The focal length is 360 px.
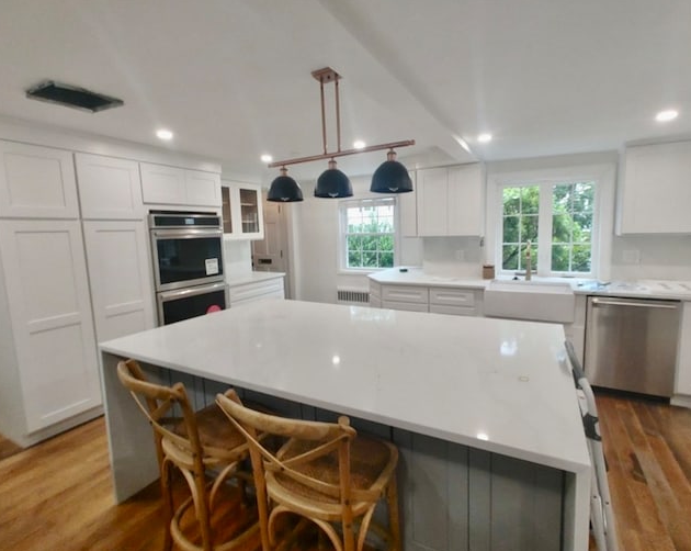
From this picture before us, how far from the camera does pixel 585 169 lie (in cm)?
347

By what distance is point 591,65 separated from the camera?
1654 mm

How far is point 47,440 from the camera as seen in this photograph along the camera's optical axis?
2.51 meters

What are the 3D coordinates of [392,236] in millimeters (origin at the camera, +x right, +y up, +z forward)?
(634, 530, 4887)

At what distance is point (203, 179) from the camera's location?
3543mm

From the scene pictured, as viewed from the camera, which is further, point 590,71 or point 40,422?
point 40,422

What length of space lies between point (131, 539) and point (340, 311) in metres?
1.53

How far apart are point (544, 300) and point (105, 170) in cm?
372

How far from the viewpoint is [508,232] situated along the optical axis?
3932mm

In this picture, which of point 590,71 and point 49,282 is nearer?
point 590,71

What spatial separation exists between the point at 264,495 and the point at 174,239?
259cm

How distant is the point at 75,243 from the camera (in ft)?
8.43

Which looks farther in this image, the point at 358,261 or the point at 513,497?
the point at 358,261

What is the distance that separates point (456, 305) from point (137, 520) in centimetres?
287

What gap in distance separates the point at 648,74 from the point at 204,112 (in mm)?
2426

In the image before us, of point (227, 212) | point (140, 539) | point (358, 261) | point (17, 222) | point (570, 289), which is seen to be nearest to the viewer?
point (140, 539)

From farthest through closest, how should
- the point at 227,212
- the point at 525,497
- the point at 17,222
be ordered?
1. the point at 227,212
2. the point at 17,222
3. the point at 525,497

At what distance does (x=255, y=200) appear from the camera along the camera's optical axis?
447cm

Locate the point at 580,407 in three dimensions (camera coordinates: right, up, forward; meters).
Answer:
(0.71, -0.40, 1.09)

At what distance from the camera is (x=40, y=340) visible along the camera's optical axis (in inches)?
95.3

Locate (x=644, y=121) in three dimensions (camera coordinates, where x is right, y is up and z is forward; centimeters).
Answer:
(206, 106, 247)

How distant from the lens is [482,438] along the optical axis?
92cm

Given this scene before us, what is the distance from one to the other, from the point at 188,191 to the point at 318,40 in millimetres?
2479
